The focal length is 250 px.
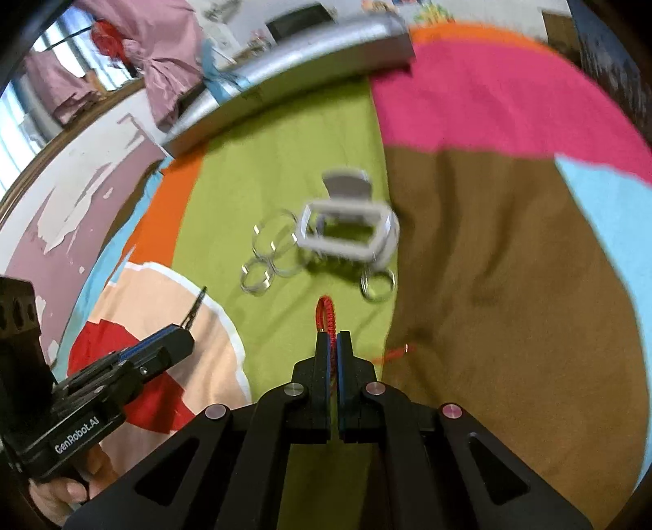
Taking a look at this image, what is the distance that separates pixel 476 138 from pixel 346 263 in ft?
0.437

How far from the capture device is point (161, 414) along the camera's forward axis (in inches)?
5.13

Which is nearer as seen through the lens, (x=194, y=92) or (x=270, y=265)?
(x=270, y=265)

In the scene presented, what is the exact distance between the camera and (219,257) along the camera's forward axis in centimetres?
19.4

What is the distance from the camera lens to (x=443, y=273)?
0.120 metres

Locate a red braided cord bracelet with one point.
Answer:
(325, 314)

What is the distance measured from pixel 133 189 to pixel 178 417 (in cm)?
109.2

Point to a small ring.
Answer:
[378, 283]

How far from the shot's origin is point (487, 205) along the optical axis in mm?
117

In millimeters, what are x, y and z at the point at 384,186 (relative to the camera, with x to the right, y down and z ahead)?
(38, -61, 162)

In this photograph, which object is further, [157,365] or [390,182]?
[390,182]

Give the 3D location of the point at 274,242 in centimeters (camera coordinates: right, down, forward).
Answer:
(-4.1, -2.5, 18.7)

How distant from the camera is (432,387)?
0.094 metres

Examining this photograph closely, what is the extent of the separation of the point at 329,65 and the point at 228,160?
139 mm

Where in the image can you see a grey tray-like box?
(285, 65)

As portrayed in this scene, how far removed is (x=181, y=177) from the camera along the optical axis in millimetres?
260

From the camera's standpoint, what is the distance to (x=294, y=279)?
165mm

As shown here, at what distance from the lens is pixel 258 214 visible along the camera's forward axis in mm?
202

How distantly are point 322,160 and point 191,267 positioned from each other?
14.3 cm

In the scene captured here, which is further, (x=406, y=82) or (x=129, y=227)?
(x=129, y=227)
